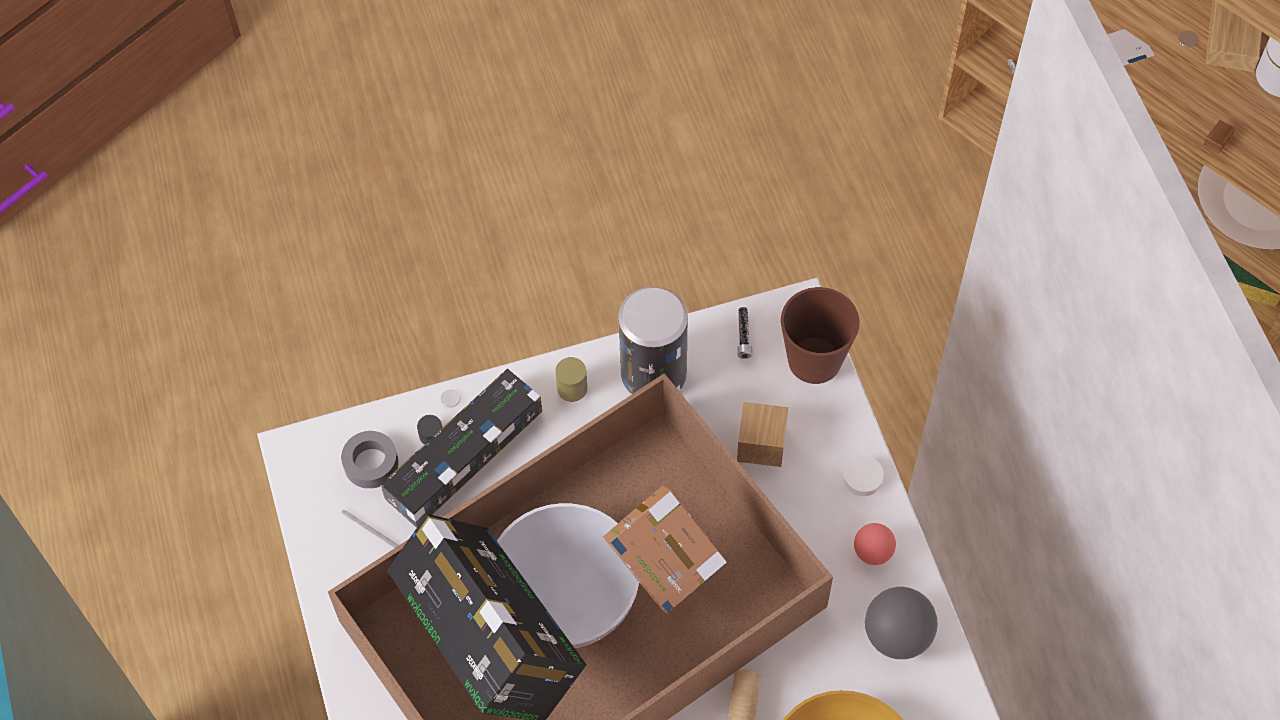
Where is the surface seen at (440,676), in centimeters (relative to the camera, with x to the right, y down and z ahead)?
(-18.5, 29.4, 188.5)

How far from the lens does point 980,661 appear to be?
2.584 m

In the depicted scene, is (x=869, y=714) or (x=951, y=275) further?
(x=951, y=275)

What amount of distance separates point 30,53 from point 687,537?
138.9 cm

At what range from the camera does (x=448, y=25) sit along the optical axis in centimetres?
312.7

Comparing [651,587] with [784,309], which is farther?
[784,309]

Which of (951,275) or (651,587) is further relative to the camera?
(951,275)

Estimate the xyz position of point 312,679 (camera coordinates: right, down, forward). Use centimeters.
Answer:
(-42.4, 41.3, 263.0)

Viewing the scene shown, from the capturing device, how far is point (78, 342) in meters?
2.870

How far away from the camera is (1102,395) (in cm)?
189.2

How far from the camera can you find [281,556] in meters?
2.712

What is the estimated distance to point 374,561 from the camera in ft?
6.111

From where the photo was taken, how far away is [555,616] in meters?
1.908

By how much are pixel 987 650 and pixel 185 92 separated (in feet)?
4.789

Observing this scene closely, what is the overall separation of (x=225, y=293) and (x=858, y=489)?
4.128 ft

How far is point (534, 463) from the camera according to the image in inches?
75.17

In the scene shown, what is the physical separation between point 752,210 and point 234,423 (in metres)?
0.801

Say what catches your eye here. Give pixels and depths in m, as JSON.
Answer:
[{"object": "ball", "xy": [875, 544], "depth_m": 1.905}, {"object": "bolt", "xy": [744, 335], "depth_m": 2.043}]
